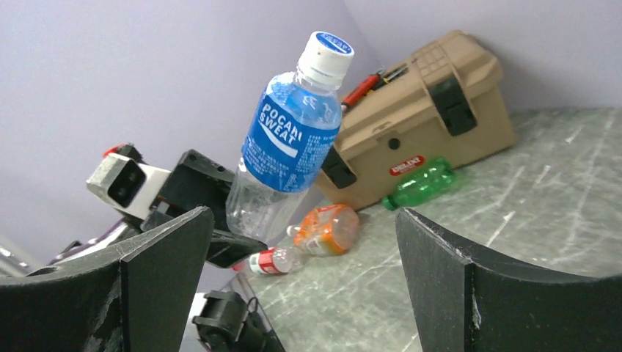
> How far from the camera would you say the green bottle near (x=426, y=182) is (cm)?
Approximately 64 centimetres.
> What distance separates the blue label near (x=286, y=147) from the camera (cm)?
It's roughly 22 centimetres from the lens.
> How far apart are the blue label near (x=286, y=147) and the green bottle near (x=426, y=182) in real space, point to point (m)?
Best guess: 0.48 metres.
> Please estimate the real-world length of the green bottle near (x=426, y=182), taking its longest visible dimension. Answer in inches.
It's 6 inches long.
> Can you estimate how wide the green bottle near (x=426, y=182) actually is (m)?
Approximately 0.07 metres.
